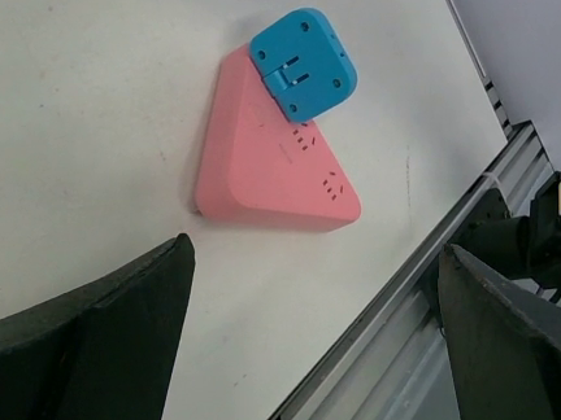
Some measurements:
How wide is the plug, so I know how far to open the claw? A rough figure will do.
Width-wise, the plug comes in at 2 inches.
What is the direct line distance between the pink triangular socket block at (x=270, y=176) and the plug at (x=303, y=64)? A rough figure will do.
Straight-line distance, the pink triangular socket block to the plug: 3 inches.
